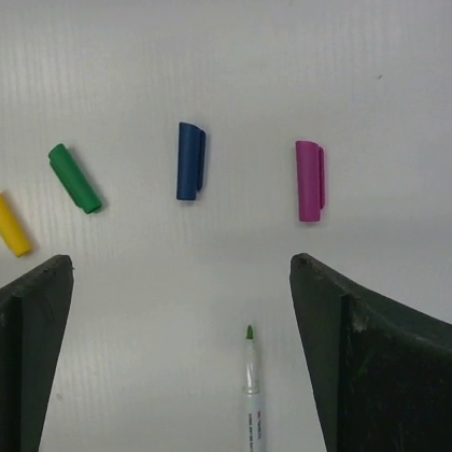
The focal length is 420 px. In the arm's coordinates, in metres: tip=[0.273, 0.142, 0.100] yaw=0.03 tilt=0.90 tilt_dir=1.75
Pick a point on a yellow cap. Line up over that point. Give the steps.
Yellow cap: pixel (5, 222)
Where the gripper would land: (212, 246)
Error right in the picture ≈ -0.121 m
Error up in the picture ≈ 0.014 m
Picture right, in the arm's axes = (cos(yaw), sin(yaw)) = (cos(0.03), sin(0.03)) = (1.000, 0.030)
Picture up, in the arm's axes = (-sin(yaw), cos(yaw)) = (-0.030, 1.000)
Move = error right × picture right + error up × picture up = -0.121 × (1.000, 0.030) + 0.014 × (-0.030, 1.000) = (-0.121, 0.010) m
Target = tip + move = (0.273, 0.142) + (-0.121, 0.010) = (0.152, 0.152) m
Distance to move = √((-0.121)² + 0.010²) = 0.121 m
Lined up already (within 0.02 m)? 0.121 ≥ 0.02, so no
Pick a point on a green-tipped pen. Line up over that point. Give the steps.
Green-tipped pen: pixel (251, 396)
Where the gripper would land: (212, 246)
Error right in the picture ≈ 0.021 m
Error up in the picture ≈ -0.082 m
Picture right, in the arm's axes = (cos(yaw), sin(yaw)) = (cos(0.03), sin(0.03)) = (1.000, 0.030)
Picture up, in the arm's axes = (-sin(yaw), cos(yaw)) = (-0.030, 1.000)
Move = error right × picture right + error up × picture up = 0.021 × (1.000, 0.030) + (-0.082) × (-0.030, 1.000) = (0.023, -0.081) m
Target = tip + move = (0.273, 0.142) + (0.023, -0.081) = (0.296, 0.061) m
Distance to move = √(0.023² + (-0.081)²) = 0.084 m
Lined up already (within 0.02 m)? 0.084 ≥ 0.02, so no
